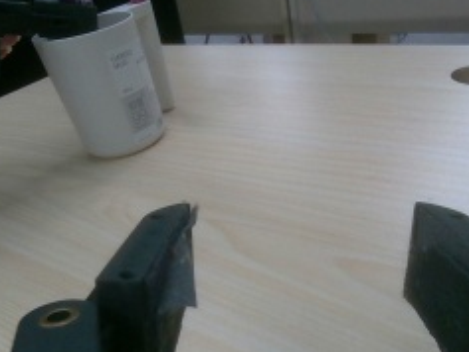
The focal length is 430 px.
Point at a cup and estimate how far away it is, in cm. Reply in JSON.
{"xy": [105, 82], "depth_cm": 31.3}
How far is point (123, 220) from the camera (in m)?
0.275
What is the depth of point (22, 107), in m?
0.500
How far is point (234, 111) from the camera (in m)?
0.392
